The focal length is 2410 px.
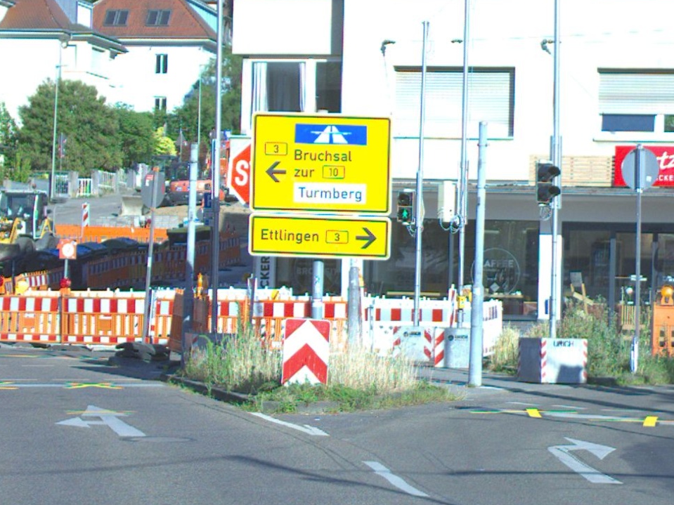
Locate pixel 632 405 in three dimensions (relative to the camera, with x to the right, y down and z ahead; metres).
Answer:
(3.50, 1.80, 28.37)

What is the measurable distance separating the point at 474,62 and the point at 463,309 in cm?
637

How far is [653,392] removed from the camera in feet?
103

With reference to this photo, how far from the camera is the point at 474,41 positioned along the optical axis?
4950 centimetres

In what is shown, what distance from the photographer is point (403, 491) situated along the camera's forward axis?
56.3 feet

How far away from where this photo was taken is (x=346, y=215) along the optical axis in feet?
95.6

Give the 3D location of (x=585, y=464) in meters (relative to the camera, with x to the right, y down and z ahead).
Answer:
(2.06, 1.75, 19.93)

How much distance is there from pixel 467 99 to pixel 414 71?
1225 mm

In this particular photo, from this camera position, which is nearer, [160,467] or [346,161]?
[160,467]

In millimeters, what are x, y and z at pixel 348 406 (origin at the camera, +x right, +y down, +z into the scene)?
(130, 1682, 26489)

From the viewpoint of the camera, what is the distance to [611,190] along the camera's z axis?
155 feet

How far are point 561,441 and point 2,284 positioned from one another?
124 feet

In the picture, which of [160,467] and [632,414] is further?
[632,414]

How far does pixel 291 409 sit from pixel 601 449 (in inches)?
224

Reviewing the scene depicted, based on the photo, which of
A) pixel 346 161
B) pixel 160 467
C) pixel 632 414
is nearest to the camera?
pixel 160 467

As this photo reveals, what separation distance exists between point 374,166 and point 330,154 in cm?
56

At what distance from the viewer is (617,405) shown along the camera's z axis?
28283 millimetres

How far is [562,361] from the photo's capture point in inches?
1281

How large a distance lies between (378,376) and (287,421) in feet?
11.2

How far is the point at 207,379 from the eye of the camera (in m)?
31.2

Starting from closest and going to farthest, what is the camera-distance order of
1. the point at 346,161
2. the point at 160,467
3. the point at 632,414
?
the point at 160,467 → the point at 632,414 → the point at 346,161

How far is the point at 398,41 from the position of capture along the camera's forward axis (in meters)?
49.8

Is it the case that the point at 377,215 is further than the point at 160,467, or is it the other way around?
the point at 377,215
